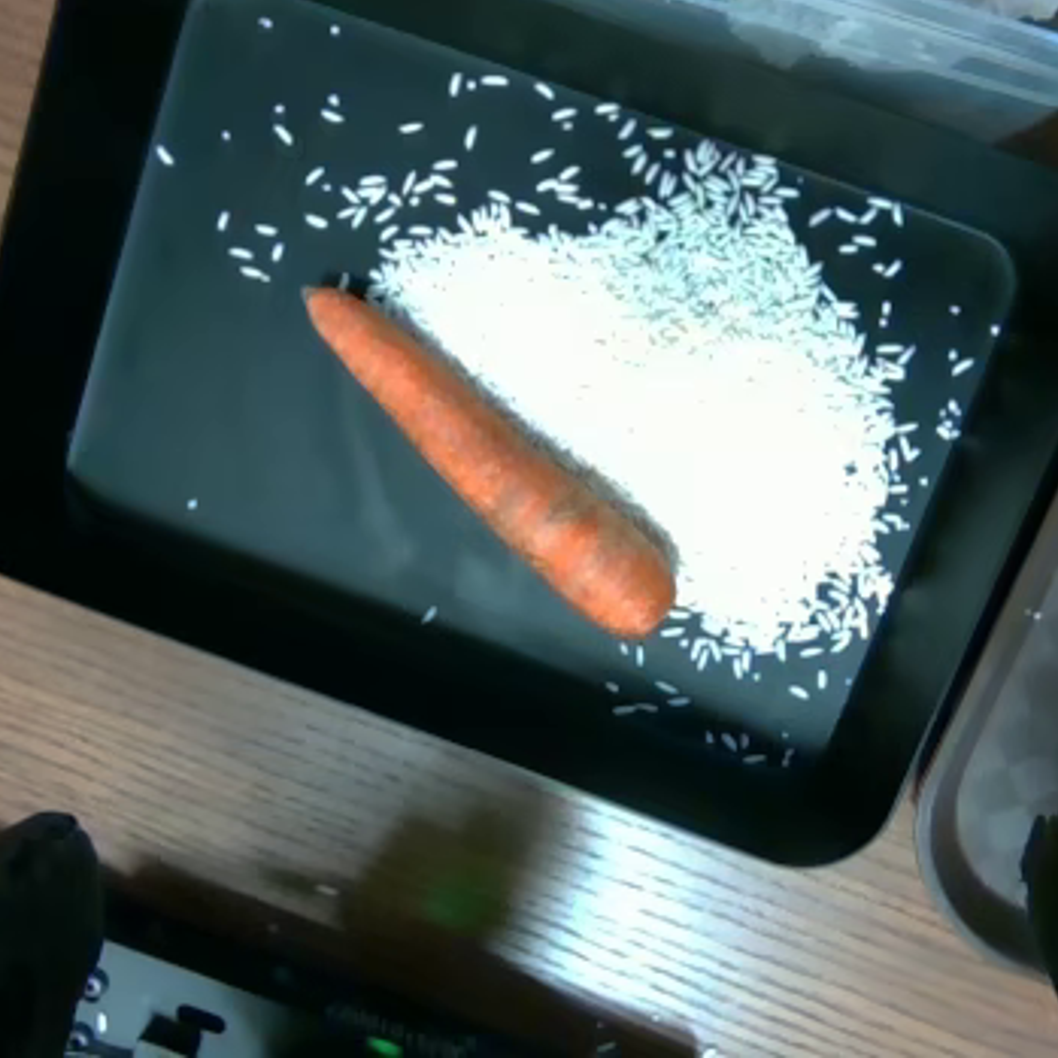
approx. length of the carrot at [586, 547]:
136 mm
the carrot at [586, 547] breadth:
24 mm
